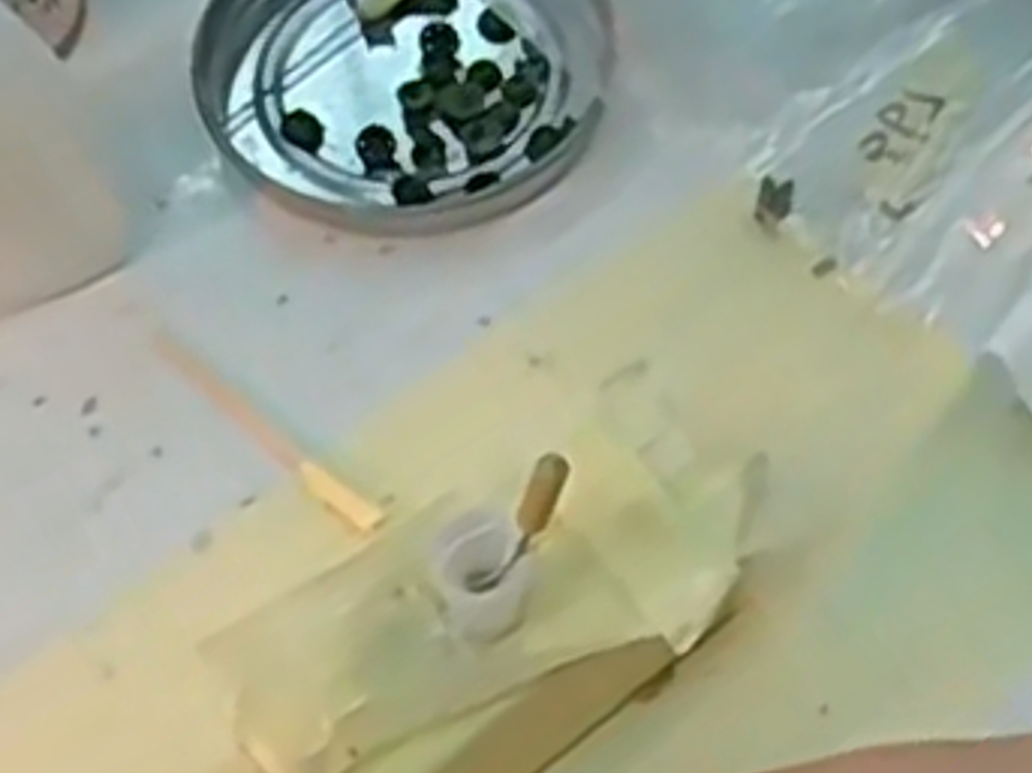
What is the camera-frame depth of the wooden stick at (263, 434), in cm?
30.9
